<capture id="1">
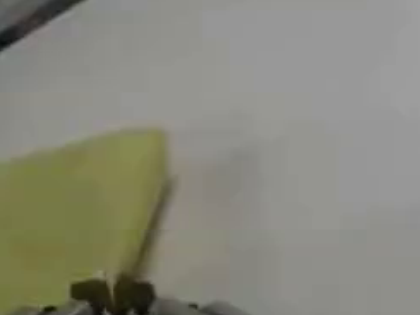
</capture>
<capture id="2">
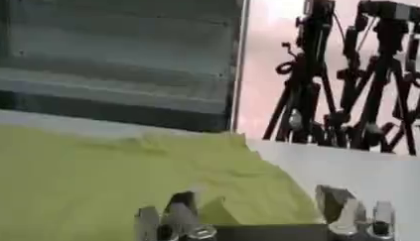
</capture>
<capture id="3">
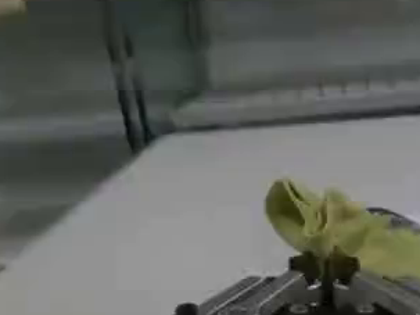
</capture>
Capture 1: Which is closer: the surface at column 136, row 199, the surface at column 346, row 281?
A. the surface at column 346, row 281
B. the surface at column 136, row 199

A

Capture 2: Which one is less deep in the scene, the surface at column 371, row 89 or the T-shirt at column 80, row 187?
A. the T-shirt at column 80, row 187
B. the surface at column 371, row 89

A

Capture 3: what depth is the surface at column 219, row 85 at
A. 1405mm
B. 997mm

A

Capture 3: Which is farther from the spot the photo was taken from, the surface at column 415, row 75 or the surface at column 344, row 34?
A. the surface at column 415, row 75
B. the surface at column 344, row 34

B

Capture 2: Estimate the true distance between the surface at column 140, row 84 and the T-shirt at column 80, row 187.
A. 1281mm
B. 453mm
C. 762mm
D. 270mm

C

